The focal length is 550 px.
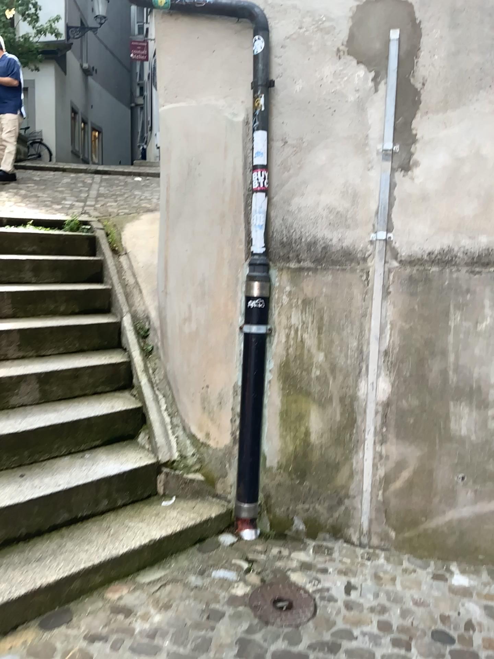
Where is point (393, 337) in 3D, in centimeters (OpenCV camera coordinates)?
(67, 7, 249)

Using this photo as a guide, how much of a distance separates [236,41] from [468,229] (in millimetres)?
1411

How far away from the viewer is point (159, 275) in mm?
2877

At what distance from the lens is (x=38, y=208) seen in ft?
15.5

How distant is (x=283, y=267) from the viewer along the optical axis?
104 inches

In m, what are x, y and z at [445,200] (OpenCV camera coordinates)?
(0.89, -0.54, 2.44)

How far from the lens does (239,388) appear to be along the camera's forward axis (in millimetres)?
2602

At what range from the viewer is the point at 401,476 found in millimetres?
2490

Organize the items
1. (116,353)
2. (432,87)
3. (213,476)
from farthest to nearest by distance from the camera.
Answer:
(116,353) > (213,476) > (432,87)

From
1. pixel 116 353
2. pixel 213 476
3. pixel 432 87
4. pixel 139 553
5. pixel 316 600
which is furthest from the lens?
pixel 116 353

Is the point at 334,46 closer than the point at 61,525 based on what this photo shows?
No

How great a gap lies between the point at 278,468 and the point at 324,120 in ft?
5.44

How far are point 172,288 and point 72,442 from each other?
918 mm

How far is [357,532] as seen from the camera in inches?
99.0

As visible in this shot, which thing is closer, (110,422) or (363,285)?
(363,285)

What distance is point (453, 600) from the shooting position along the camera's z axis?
2.13 m

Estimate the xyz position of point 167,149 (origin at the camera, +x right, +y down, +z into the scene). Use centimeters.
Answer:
(-41, -89, 282)

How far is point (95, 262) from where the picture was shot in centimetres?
409

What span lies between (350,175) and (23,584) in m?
2.16

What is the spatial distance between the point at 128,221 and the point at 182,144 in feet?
6.66

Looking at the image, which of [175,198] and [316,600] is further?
[175,198]

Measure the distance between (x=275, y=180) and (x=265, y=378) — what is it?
958 mm

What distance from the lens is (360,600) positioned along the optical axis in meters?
2.12
